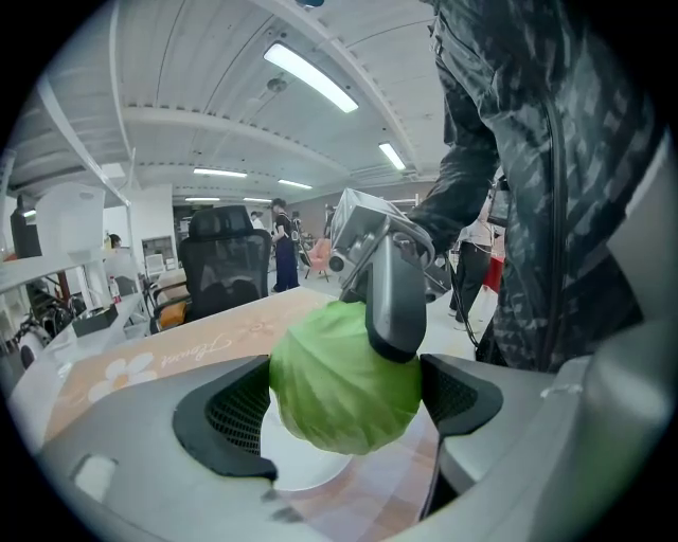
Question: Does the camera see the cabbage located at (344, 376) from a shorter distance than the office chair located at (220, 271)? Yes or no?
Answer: Yes

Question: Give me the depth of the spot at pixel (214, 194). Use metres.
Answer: 4.081 metres

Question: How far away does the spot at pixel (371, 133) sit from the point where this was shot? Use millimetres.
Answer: 2347 millimetres

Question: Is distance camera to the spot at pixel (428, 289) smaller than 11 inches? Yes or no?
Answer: Yes

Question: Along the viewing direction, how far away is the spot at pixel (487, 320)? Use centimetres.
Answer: 142.3 centimetres

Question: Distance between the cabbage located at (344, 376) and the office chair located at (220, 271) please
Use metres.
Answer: 0.899 metres

